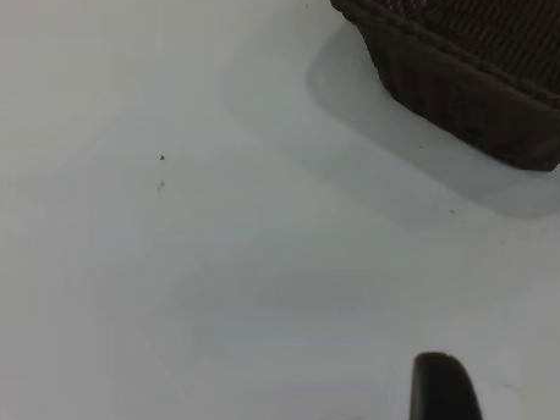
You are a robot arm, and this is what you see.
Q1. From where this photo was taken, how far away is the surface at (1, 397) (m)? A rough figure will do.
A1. 0.43 m

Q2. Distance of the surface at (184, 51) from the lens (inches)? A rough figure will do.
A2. 22 in

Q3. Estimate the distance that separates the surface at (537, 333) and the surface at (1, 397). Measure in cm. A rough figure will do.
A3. 31 cm

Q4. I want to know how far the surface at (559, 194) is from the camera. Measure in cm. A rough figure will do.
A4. 48 cm

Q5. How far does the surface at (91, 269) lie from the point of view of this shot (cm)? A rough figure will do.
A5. 47 cm

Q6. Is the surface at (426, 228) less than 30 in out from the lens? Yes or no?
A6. yes

